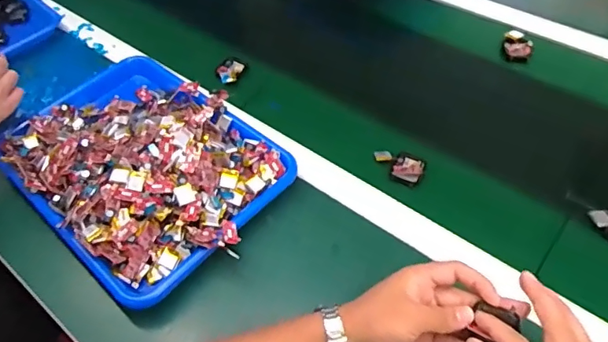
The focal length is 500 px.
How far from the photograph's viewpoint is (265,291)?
0.576m

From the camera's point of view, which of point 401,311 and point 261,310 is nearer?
point 401,311

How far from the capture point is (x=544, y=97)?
1.024 m

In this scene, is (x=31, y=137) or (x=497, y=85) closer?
(x=31, y=137)

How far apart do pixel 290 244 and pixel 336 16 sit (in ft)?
2.276

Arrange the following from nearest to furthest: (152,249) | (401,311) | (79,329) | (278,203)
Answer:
(401,311) < (152,249) < (278,203) < (79,329)

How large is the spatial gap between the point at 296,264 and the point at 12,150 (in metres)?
0.374

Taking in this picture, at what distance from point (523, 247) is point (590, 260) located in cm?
6.3

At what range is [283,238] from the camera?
1.894 feet

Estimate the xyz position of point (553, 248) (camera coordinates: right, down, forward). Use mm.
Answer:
(261, 81, 551)

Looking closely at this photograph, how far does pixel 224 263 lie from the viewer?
53.6 centimetres

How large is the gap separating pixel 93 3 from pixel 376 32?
0.613 meters

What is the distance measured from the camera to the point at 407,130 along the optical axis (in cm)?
122.1

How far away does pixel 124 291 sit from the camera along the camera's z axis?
0.485m

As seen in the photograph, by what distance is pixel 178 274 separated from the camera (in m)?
0.495

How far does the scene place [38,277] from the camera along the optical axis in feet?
2.030

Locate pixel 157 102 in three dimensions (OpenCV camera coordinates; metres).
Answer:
(-0.194, -0.091, 0.644)

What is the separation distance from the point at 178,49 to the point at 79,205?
493mm

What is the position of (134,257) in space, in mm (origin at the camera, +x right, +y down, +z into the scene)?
(-175, 89, 504)

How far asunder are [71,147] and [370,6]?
0.766 meters

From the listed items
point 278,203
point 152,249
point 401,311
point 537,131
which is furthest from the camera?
point 537,131

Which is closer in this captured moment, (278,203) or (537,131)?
(278,203)

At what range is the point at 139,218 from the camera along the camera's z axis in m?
0.528
